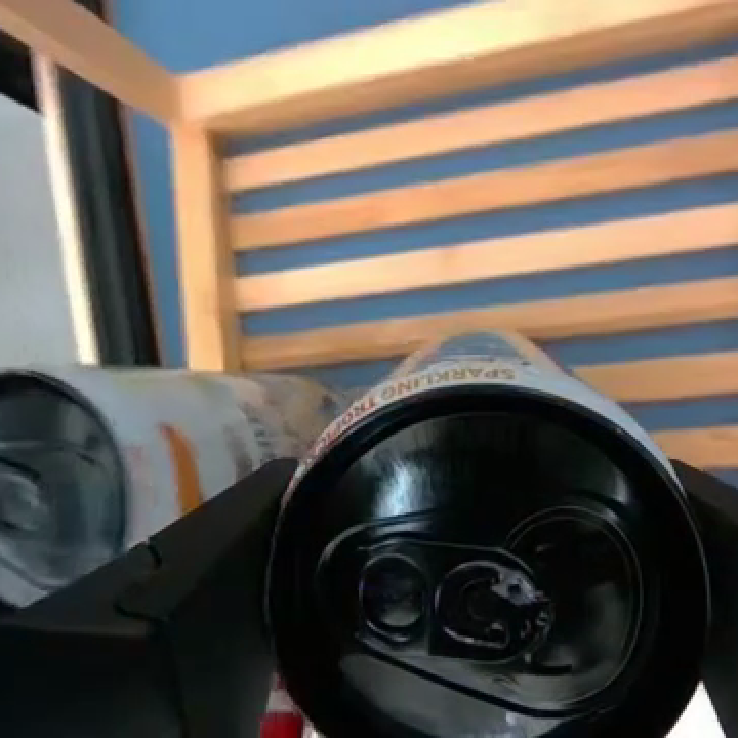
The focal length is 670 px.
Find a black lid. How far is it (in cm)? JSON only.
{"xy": [484, 554], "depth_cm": 8.0}
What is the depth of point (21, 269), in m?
1.308
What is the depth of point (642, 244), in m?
0.248
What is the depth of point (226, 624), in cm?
7.3
